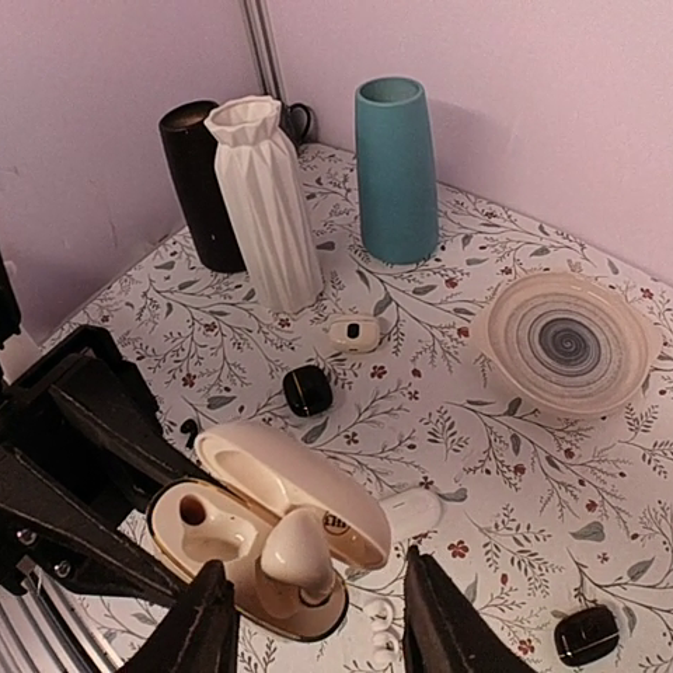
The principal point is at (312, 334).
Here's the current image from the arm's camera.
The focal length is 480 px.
What would the coordinates of the raised lid be in the camera's reference frame (x right, y down, z forward), in centimeters?
Answer:
-0.6, 3.0, 9.9
Hey, could you tell me where the black cylinder sits relative to the gripper camera? Give me x, y, z in centimeters, with the axes defined as x right, y down, z forward.
Answer:
-12.7, -16.8, 50.5
xyz of the well relative to the camera, in centimeters, axes x right, y down, z forward.
Answer:
-2.7, 4.3, 10.8
